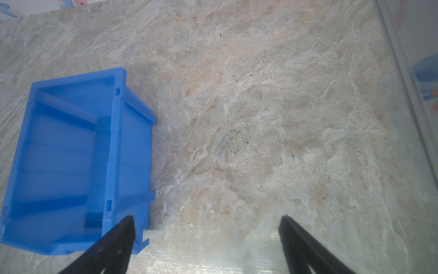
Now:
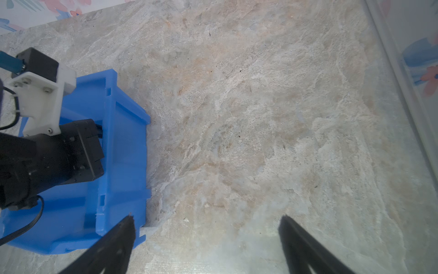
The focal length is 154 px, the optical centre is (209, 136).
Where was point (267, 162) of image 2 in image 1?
[275, 170]
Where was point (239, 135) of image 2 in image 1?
[247, 142]
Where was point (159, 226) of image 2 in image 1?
[163, 230]
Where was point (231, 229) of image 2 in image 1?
[236, 237]
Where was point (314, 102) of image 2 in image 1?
[324, 112]
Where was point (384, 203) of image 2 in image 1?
[391, 219]
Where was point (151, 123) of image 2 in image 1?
[157, 123]
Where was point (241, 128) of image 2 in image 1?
[250, 134]
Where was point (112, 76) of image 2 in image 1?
[122, 75]
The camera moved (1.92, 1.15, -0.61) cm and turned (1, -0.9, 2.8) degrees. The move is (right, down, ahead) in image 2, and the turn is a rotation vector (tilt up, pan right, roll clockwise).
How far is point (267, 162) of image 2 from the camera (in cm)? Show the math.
Match in image 1: (275, 170)
Lens distortion: small
Without the rotation = (275, 170) rotated by (-1, 0.9, -2.8) degrees = (280, 170)
Disparity in x = 280 - 267 = 13 px
Pixels from centre = 280 - 209 = 71 px
Depth = (focal length * move right - pixels from centre * move ahead) / disparity = (154 * 1.92 - 71 * (-0.61)) / 13 = (295.68 - (-43.31)) / 13 = 338.99 / 13 = 26.1 cm
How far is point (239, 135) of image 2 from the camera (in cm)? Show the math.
Match in image 1: (247, 142)
Lens distortion: small
Without the rotation = (247, 142) rotated by (-1, 0.9, -2.8) degrees = (250, 143)
Disparity in x = 250 - 239 = 11 px
Pixels from centre = 250 - 209 = 41 px
Depth = (focal length * move right - pixels from centre * move ahead) / disparity = (154 * 1.92 - 41 * (-0.61)) / 11 = (295.68 - (-25.01)) / 11 = 320.69 / 11 = 29.2 cm
